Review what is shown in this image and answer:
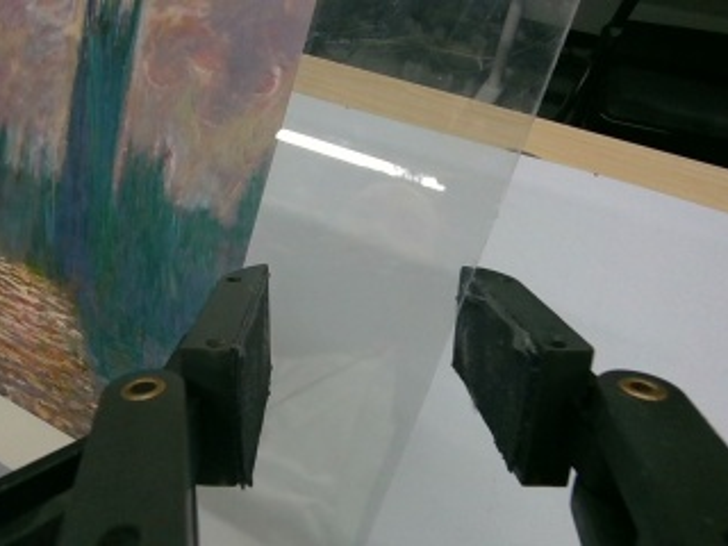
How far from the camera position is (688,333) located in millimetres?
296

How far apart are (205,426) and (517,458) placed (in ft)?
0.16

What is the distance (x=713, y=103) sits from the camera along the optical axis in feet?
2.82

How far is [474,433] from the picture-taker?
24.4 cm

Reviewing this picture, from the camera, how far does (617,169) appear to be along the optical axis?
41.4cm

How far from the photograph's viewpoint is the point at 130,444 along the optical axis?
0.06 meters

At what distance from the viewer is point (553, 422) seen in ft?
0.25

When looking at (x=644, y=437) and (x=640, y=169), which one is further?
(x=640, y=169)

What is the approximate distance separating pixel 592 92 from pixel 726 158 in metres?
0.24

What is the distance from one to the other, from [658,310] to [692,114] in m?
0.70

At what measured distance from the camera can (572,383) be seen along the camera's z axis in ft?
0.25

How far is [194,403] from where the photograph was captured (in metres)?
0.07

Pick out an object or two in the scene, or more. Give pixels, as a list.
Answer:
- sheet (387, 249)

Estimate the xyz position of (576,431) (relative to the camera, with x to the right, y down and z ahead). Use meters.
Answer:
(0.031, 0.023, 0.075)

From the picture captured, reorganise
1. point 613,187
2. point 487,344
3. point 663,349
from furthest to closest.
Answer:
point 613,187 → point 663,349 → point 487,344

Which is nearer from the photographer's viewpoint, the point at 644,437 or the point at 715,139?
the point at 644,437

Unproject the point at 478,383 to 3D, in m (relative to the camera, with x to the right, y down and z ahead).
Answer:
(0.021, 0.020, 0.093)

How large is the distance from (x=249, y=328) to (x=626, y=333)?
0.892 ft
